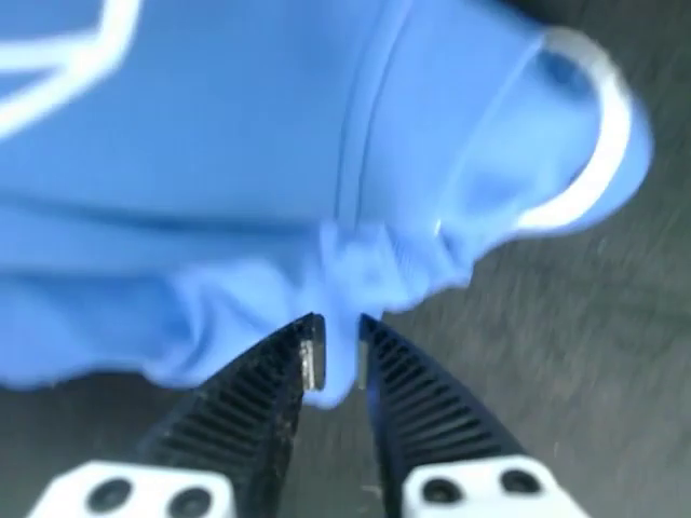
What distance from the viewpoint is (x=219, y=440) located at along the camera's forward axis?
88mm

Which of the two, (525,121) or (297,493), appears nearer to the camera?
(525,121)

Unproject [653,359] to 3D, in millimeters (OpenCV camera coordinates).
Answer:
(110, 37, 180)

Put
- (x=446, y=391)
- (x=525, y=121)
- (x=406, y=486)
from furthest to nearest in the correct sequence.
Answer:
(x=525, y=121), (x=446, y=391), (x=406, y=486)

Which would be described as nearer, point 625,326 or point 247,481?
point 247,481

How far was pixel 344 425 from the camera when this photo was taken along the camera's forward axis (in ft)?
0.649

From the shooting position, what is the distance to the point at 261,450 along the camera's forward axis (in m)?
0.088

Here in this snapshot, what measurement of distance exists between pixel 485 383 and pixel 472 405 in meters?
0.097

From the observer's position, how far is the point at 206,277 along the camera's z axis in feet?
0.548

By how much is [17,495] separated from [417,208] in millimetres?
222

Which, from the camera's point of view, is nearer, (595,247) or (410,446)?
(410,446)

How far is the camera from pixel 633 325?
174mm

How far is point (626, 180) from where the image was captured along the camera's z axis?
0.502ft

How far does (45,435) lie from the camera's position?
203 millimetres

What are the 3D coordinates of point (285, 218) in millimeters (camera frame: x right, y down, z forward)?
(-23, -14, 161)

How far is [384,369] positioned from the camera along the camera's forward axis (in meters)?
0.109

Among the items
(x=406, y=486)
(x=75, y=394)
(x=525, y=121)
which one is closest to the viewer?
(x=406, y=486)

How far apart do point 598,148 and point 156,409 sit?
0.186 metres

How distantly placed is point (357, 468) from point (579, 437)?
92 millimetres

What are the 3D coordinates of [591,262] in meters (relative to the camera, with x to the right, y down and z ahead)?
(0.080, 0.001, 0.165)

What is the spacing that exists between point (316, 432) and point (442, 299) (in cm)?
7.8

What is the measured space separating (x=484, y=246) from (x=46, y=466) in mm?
206

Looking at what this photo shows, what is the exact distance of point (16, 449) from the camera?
8.14 inches
